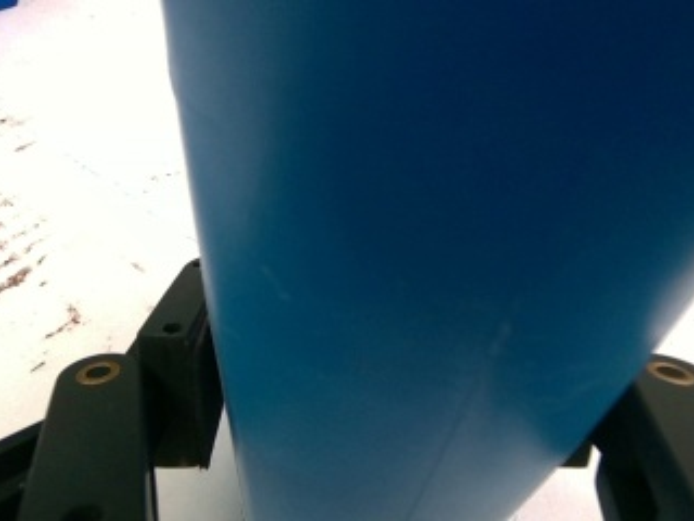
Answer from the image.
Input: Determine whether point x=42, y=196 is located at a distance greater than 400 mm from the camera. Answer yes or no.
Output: no
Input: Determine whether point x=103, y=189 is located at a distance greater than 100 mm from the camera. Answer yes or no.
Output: yes
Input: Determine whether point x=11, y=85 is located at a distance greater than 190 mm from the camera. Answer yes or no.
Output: yes
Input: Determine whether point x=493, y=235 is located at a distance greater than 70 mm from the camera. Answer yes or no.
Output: no
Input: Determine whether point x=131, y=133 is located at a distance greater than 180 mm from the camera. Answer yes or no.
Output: yes
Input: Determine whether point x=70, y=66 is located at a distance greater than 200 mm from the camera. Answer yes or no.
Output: yes
